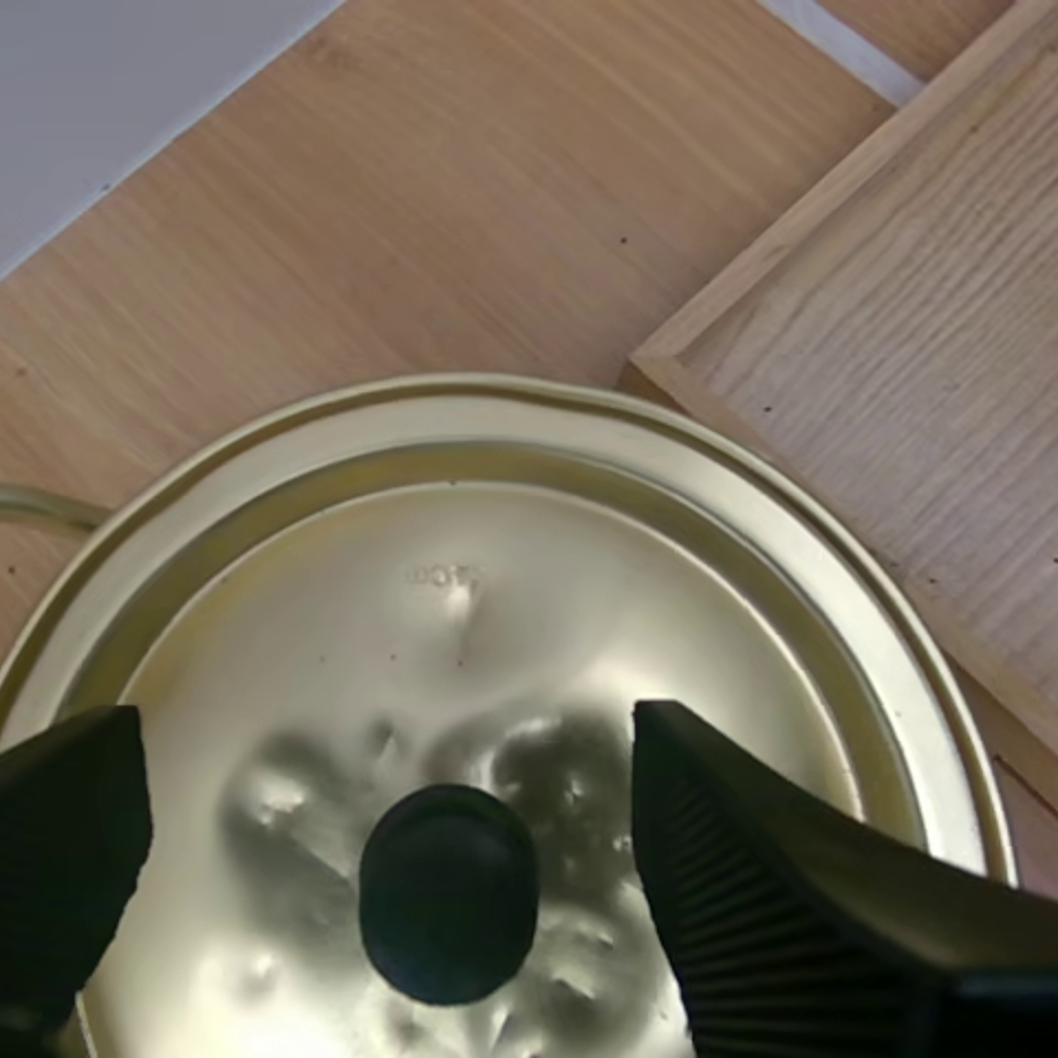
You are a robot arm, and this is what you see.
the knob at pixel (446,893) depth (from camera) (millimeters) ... 109
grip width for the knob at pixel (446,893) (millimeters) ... 23
